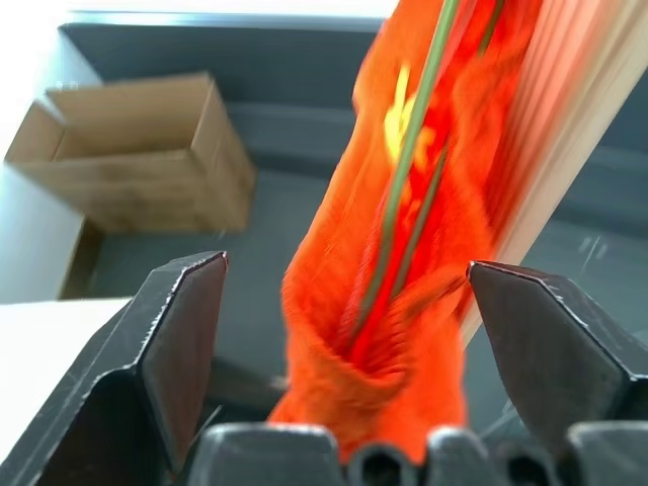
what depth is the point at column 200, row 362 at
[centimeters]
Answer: 8.0 cm
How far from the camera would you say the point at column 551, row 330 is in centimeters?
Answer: 7.3 cm
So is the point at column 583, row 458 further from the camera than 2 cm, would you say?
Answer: yes
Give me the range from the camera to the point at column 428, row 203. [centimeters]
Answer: 12.4 cm
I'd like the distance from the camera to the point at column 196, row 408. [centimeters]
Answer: 7.7 cm
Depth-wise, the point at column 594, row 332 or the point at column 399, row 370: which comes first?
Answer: the point at column 594, row 332
